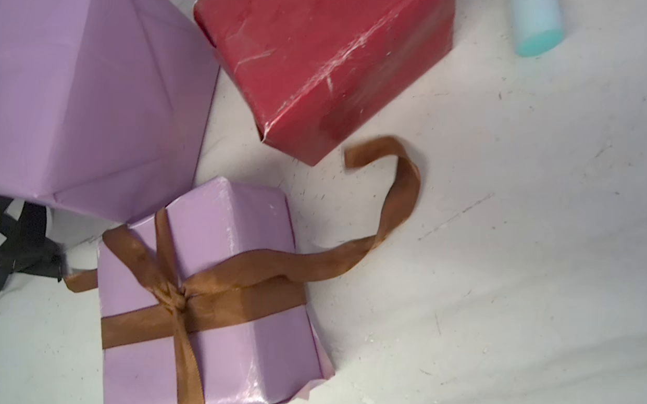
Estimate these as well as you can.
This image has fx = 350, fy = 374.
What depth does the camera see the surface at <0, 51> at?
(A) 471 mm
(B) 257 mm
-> B
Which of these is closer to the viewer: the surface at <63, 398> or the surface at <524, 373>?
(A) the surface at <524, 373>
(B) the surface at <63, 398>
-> A
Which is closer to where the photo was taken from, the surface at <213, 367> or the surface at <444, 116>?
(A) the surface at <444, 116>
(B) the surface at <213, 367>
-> B
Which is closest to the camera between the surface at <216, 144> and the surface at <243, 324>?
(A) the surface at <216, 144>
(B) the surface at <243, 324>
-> B
